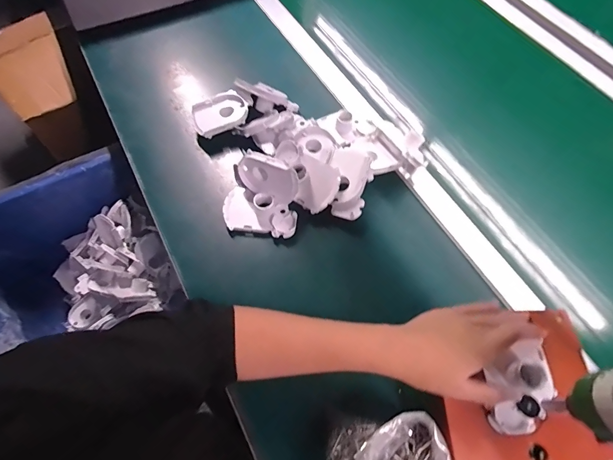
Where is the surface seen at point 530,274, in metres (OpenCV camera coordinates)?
(0.302, 0.060, 0.480)

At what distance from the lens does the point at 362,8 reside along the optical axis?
4.388 feet

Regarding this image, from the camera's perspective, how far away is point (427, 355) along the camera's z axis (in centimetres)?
33.2

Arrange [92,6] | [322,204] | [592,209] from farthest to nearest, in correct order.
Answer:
[92,6] → [592,209] → [322,204]

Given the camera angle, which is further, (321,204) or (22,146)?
(22,146)

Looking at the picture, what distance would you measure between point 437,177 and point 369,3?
1.084 m

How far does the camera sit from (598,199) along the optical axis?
2.107 feet

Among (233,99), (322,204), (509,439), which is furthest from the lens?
(233,99)

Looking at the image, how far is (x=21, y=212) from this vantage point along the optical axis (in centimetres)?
68.5

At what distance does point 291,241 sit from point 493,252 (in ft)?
1.173

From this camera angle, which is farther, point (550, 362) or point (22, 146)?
point (22, 146)

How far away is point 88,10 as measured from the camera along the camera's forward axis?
0.778 meters

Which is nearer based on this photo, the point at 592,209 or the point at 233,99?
the point at 233,99

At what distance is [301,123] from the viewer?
566mm

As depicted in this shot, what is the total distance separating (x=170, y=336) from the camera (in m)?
0.319

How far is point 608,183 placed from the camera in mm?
629

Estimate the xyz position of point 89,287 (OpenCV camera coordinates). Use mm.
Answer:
(-439, 116, 718)

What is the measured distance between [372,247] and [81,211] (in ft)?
2.101

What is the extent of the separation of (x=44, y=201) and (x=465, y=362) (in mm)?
779

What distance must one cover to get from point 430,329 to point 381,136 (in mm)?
300

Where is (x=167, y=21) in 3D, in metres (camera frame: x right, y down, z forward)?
(-0.268, -0.400, 0.684)

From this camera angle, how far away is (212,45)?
0.702 meters

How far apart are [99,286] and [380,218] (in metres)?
0.587
